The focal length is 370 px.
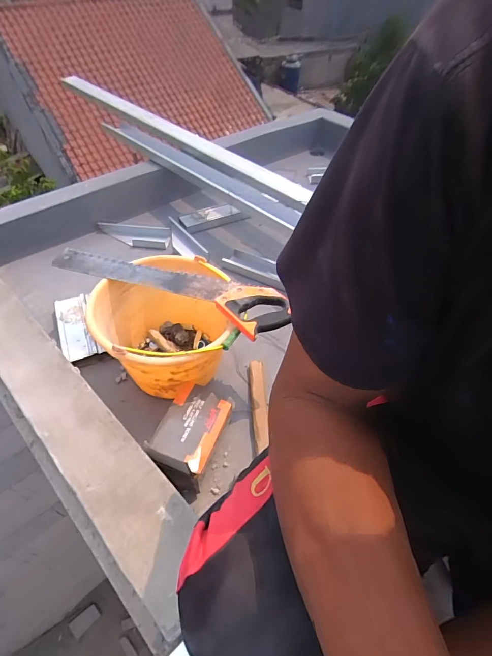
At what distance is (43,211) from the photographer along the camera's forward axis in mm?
1156

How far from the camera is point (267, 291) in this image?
73.7cm

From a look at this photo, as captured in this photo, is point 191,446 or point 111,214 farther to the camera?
point 111,214

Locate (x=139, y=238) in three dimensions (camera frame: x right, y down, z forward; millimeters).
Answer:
(-361, -302, 1231)

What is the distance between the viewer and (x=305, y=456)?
0.784 feet

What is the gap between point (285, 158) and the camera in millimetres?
1715

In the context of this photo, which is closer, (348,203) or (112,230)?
(348,203)

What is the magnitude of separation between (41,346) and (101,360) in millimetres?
234

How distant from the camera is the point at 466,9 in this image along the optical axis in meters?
0.155

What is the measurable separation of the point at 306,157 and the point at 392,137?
1.768m

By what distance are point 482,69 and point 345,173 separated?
88mm

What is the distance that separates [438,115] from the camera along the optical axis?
0.160m

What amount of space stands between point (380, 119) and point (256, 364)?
0.723m

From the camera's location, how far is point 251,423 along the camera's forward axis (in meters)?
0.804

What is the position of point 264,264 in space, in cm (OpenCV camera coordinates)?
(5.8, -19.8, 114.5)

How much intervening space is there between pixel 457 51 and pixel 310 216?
13.0cm

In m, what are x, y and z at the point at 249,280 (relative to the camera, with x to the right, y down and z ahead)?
(0.010, -0.144, 1.120)

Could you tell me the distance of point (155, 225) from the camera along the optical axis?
124.3 centimetres

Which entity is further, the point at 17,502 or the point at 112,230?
the point at 17,502

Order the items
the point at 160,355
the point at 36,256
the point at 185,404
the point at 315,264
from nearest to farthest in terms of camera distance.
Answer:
the point at 315,264
the point at 160,355
the point at 185,404
the point at 36,256

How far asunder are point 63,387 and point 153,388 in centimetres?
21.6

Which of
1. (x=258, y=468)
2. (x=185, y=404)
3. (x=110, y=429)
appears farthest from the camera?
(x=185, y=404)

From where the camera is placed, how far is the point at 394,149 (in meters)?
0.182
